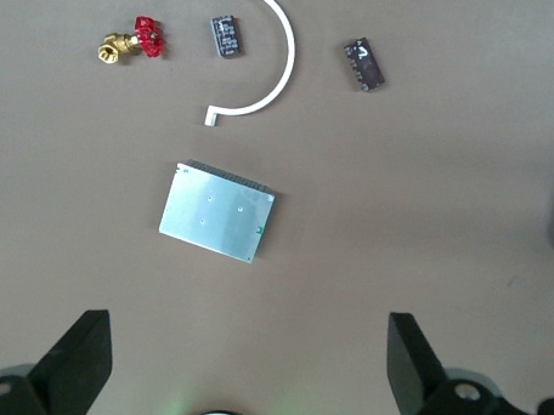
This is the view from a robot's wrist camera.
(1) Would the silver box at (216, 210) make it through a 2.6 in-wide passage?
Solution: nope
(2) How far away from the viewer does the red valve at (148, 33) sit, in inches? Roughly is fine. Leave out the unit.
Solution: 22
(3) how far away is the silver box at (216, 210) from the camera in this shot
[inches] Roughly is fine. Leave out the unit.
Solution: 24
